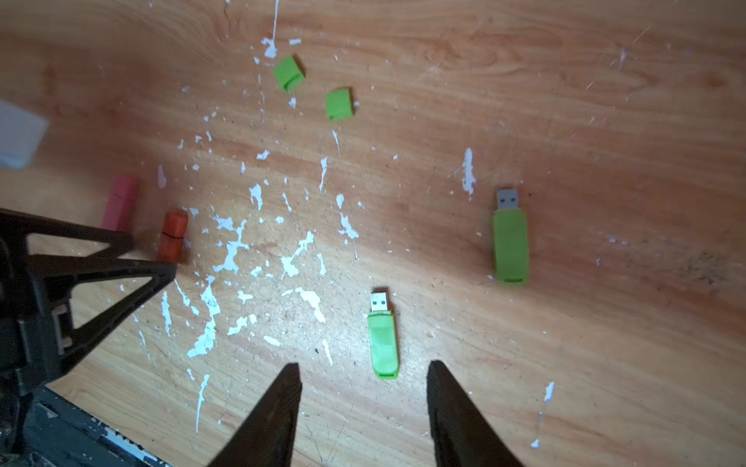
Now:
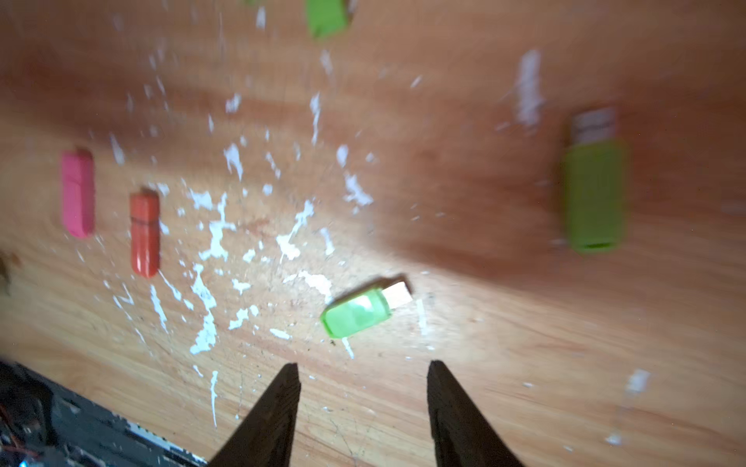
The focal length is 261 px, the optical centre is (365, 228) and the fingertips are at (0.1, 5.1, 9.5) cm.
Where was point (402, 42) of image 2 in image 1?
[388, 131]
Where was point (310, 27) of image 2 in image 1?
[327, 112]
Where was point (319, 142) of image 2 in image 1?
[324, 189]
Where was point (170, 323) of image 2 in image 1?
[174, 327]
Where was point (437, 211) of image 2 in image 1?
[406, 247]
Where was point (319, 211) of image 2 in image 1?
[318, 240]
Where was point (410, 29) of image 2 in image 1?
[393, 124]
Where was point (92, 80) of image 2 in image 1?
[154, 125]
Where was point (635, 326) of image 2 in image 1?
[544, 345]
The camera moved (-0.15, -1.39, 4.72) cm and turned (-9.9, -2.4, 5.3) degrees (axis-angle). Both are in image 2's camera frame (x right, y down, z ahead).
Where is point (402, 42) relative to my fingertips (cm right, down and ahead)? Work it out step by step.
In image 1: (388, 131)
Lens distortion: small
Corrected for the turn = (388, 131) rotated by (9.9, 2.4, -5.3) degrees = (389, 73)
Disparity in y = 73 - 42 = 31 px
Pixels from centre = 73 - 228 = -155 px
Depth = (focal length * move down - pixels from centre * move ahead) / disparity = (261 * (-1.39) - (-155) * 4.72) / 31 = (-362.79 - (-731.6)) / 31 = 368.81 / 31 = 11.9 cm
Right of the camera ~ 1.7 cm
Down from the camera ~ -7.9 cm
From the fingertips = (right, down, depth) - fingertips = (1.7, -7.9, 11.9) - (0.1, 5.1, 9.5) = (1.6, -13.0, 2.4) cm
Between the fingers? no
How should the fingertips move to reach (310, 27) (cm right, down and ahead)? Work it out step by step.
In image 1: (327, 112)
Lens distortion: small
Corrected for the turn = (327, 112) rotated by (9.9, 2.4, -5.3) degrees = (321, 58)
Disparity in y = 58 - 27 = 31 px
Pixels from centre = 58 - 228 = -170 px
Depth = (focal length * move down - pixels from centre * move ahead) / disparity = (261 * (-1.39) - (-170) * 4.72) / 31 = (-362.79 - (-802.4)) / 31 = 439.61 / 31 = 14.2 cm
Right of the camera ~ -3.0 cm
Down from the camera ~ -10.2 cm
From the fingertips = (right, down, depth) - fingertips = (-3.0, -10.2, 14.2) - (0.1, 5.1, 9.5) = (-3.1, -15.3, 4.7) cm
Between the fingers? no
